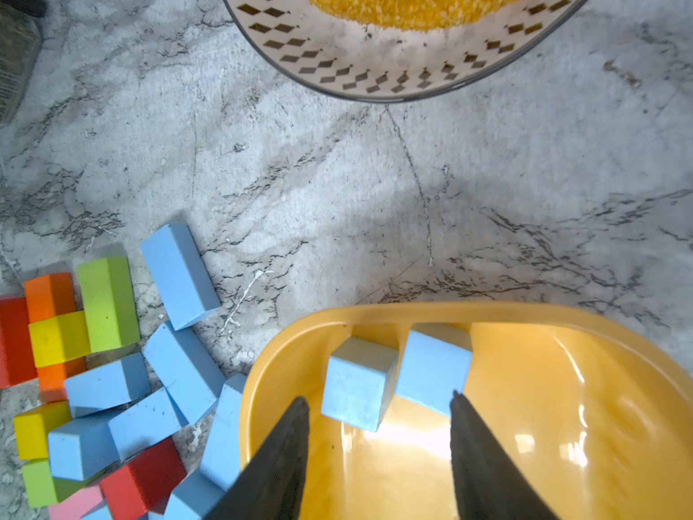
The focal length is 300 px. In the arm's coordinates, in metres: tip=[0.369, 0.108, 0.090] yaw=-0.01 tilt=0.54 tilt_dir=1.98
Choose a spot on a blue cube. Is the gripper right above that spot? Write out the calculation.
Blue cube: pixel (437, 352)
Going straight down, the gripper lands at: (406, 364)
Gap right in the image ~ 0.014 m
Gap up in the image ~ 0.006 m
Image right, in the arm's axes = (cos(yaw), sin(yaw)) = (cos(-0.01), sin(-0.01)) = (1.000, -0.010)
Image up, in the arm's axes = (-sin(yaw), cos(yaw)) = (0.010, 1.000)
Move = gap right * image right + gap up * image up = 0.014 * (1.000, -0.010) + 0.006 * (0.010, 1.000) = (0.014, 0.006) m
New position = tip + move = (0.369, 0.108) + (0.014, 0.006) = (0.383, 0.114) m
Distance to move = sqrt(0.014**2 + 0.006**2) = 0.015 m
Lined up (within 0.02 m)? 0.015 < 0.02, so yes
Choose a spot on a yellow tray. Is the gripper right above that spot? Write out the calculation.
Yellow tray: pixel (607, 427)
Going straight down, the gripper lands at: (406, 364)
Gap right in the image ~ 0.089 m
Gap up in the image ~ -0.025 m
Image right, in the arm's axes = (cos(yaw), sin(yaw)) = (cos(-0.01), sin(-0.01)) = (1.000, -0.010)
Image up, in the arm's axes = (-sin(yaw), cos(yaw)) = (0.010, 1.000)
Move = gap right * image right + gap up * image up = 0.089 * (1.000, -0.010) + (-0.025) * (0.010, 1.000) = (0.089, -0.026) m
New position = tip + move = (0.369, 0.108) + (0.089, -0.026) = (0.458, 0.082) m
Distance to move = sqrt(0.089**2 + (-0.026)**2) = 0.093 m
Lined up (within 0.02 m)? 0.093 >= 0.02, so no
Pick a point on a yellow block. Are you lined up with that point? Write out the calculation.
Yellow block: pixel (58, 336)
Going straight down, the gripper lands at: (406, 364)
Gap right in the image ~ -0.242 m
Gap up in the image ~ -0.007 m (measured in the arm's xy plane; from this camera angle, the point appears above the landing spot)
Image right, in the arm's axes = (cos(yaw), sin(yaw)) = (cos(-0.01), sin(-0.01)) = (1.000, -0.010)
Image up, in the arm's axes = (-sin(yaw), cos(yaw)) = (0.010, 1.000)
Move = gap right * image right + gap up * image up = -0.242 * (1.000, -0.010) + (-0.007) * (0.010, 1.000) = (-0.242, -0.005) m
New position = tip + move = (0.369, 0.108) + (-0.242, -0.005) = (0.127, 0.103) m
Distance to move = sqrt((-0.242)**2 + (-0.005)**2) = 0.242 m
Lined up (within 0.02 m)? 0.242 >= 0.02, so no
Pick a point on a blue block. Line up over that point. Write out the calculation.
Blue block: pixel (180, 276)
Going straight down, the gripper lands at: (406, 364)
Gap right in the image ~ -0.152 m
Gap up in the image ~ 0.032 m
Image right, in the arm's axes = (cos(yaw), sin(yaw)) = (cos(-0.01), sin(-0.01)) = (1.000, -0.010)
Image up, in the arm's axes = (-sin(yaw), cos(yaw)) = (0.010, 1.000)
Move = gap right * image right + gap up * image up = -0.152 * (1.000, -0.010) + 0.032 * (0.010, 1.000) = (-0.152, 0.034) m
New position = tip + move = (0.369, 0.108) + (-0.152, 0.034) = (0.217, 0.142) m
Distance to move = sqrt((-0.152)**2 + 0.034**2) = 0.156 m
Already lined up (within 0.02 m)? 0.156 >= 0.02, so no
